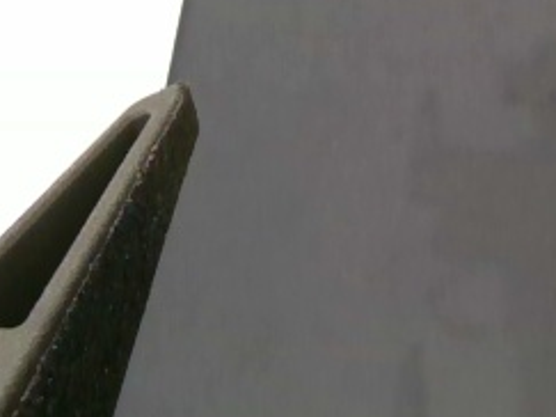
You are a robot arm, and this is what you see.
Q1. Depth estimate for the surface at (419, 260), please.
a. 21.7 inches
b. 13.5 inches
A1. b.

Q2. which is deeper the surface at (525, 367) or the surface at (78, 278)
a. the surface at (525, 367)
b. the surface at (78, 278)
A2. a.

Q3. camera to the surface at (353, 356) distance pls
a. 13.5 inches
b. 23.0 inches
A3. a.

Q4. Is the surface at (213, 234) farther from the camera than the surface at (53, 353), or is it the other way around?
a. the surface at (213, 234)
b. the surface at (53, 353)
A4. a.

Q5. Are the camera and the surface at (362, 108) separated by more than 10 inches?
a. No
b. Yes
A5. b.

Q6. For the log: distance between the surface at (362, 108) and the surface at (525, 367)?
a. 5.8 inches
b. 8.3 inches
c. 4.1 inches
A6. a.

